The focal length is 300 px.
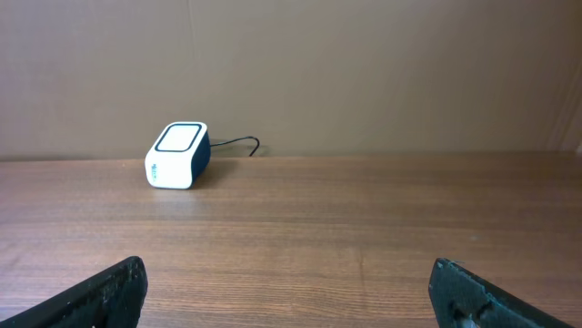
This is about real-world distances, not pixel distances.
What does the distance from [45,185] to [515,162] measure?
91.4 centimetres

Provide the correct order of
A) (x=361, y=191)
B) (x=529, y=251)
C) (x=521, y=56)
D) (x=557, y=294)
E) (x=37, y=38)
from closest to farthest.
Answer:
(x=557, y=294) < (x=529, y=251) < (x=361, y=191) < (x=521, y=56) < (x=37, y=38)

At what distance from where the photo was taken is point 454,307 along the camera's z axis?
0.269 ft

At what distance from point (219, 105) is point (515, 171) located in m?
0.578

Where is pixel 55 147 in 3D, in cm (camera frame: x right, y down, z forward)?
(-54.3, -3.7, 68.3)

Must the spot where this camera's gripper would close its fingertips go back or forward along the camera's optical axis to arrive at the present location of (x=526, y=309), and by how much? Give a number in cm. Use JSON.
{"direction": "back", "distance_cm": 3.2}

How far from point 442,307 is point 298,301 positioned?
0.240 meters

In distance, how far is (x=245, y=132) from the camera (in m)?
0.638

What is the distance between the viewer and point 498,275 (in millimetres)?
322

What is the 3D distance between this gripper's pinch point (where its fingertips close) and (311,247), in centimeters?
29.3

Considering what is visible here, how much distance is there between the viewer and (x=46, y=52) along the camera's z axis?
0.590m

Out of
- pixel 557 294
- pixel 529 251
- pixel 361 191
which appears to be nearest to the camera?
pixel 557 294

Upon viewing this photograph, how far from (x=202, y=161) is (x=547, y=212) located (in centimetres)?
55.5

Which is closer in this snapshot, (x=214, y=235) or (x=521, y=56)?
(x=214, y=235)

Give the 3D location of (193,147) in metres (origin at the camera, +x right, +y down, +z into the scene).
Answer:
(-0.169, -0.028, 0.524)

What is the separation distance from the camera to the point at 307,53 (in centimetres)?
55.8

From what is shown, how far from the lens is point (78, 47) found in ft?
1.908

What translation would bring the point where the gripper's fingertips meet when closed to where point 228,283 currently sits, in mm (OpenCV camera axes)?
(-66, 100, 234)

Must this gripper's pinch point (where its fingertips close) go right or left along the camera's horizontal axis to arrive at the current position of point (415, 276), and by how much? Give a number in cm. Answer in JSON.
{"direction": "right", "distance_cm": 14.1}

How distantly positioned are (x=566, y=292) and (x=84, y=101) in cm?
84.0

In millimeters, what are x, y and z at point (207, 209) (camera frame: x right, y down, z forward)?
(-128, 73, 468)

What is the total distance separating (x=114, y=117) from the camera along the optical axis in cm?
64.2

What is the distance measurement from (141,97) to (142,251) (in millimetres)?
365

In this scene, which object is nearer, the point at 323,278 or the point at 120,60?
the point at 323,278

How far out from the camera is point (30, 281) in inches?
13.57

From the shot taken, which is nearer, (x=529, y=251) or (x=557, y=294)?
(x=557, y=294)

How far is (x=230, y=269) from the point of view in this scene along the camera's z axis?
0.349 meters
